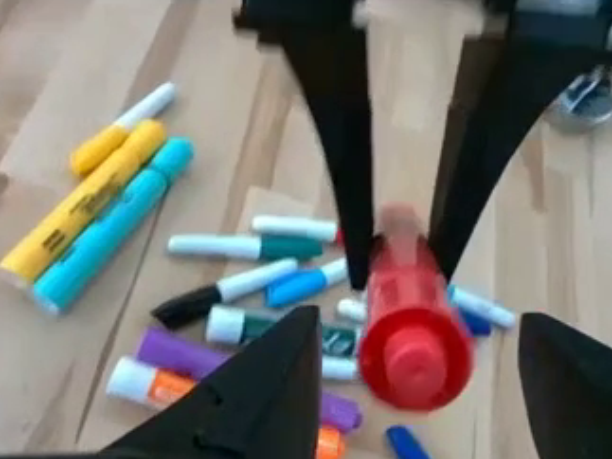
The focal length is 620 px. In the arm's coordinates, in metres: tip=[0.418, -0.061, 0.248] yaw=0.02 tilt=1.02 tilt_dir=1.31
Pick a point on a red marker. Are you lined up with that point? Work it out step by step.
Red marker: at (415, 348)
Spot straight below the gripper: (429, 336)
Offset right in the image: about -0.009 m
Offset up in the image: about -0.009 m
Image right, in the arm's axes = (cos(yaw), sin(yaw)) = (cos(0.02), sin(0.02)) = (1.000, 0.020)
Image up, in the arm's axes = (-sin(yaw), cos(yaw)) = (-0.020, 1.000)
Move = offset right * image right + offset up * image up = -0.009 * (1.000, 0.020) + (-0.009) * (-0.020, 1.000) = (-0.009, -0.009) m
Target = tip + move = (0.418, -0.061) + (-0.009, -0.009) = (0.409, -0.070) m
Distance to move = sqrt((-0.009)^2 + (-0.009)^2) = 0.013 m
Lined up (within 0.02 m)? 0.013 < 0.02, so yes
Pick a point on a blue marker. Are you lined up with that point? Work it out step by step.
Blue marker: at (57, 289)
Spot straight below the gripper: (429, 336)
Offset right in the image: about -0.085 m
Offset up in the image: about 0.099 m
Image right, in the arm's axes = (cos(yaw), sin(yaw)) = (cos(0.02), sin(0.02)) = (1.000, 0.020)
Image up, in the arm's axes = (-sin(yaw), cos(yaw)) = (-0.020, 1.000)
Move = offset right * image right + offset up * image up = -0.085 * (1.000, 0.020) + 0.099 * (-0.020, 1.000) = (-0.087, 0.097) m
Target = tip + move = (0.418, -0.061) + (-0.087, 0.097) = (0.331, 0.036) m
Distance to move = sqrt((-0.087)^2 + 0.097^2) = 0.130 m
Lined up (within 0.02 m)? 0.130 >= 0.02, so no
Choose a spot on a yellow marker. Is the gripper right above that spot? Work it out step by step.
Yellow marker: at (36, 251)
Spot straight below the gripper: (429, 336)
Offset right in the image: about -0.100 m
Offset up in the image: about 0.116 m
Image right, in the arm's axes = (cos(yaw), sin(yaw)) = (cos(0.02), sin(0.02)) = (1.000, 0.020)
Image up, in the arm's axes = (-sin(yaw), cos(yaw)) = (-0.020, 1.000)
Move = offset right * image right + offset up * image up = -0.100 * (1.000, 0.020) + 0.116 * (-0.020, 1.000) = (-0.102, 0.114) m
Target = tip + move = (0.418, -0.061) + (-0.102, 0.114) = (0.316, 0.053) m
Distance to move = sqrt((-0.102)^2 + 0.114^2) = 0.153 m
Lined up (within 0.02 m)? 0.153 >= 0.02, so no
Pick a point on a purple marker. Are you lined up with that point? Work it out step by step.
Purple marker: at (167, 349)
Spot straight below the gripper: (429, 336)
Offset right in the image: about -0.029 m
Offset up in the image: about 0.079 m, ignoring height (the point only appears below the landing spot because of the viewpoint)
Image right, in the arm's axes = (cos(yaw), sin(yaw)) = (cos(0.02), sin(0.02)) = (1.000, 0.020)
Image up, in the arm's axes = (-sin(yaw), cos(yaw)) = (-0.020, 1.000)
Move = offset right * image right + offset up * image up = -0.029 * (1.000, 0.020) + 0.079 * (-0.020, 1.000) = (-0.031, 0.078) m
Target = tip + move = (0.418, -0.061) + (-0.031, 0.078) = (0.387, 0.017) m
Distance to move = sqrt((-0.031)^2 + 0.078^2) = 0.084 m
Lined up (within 0.02 m)? 0.084 >= 0.02, so no
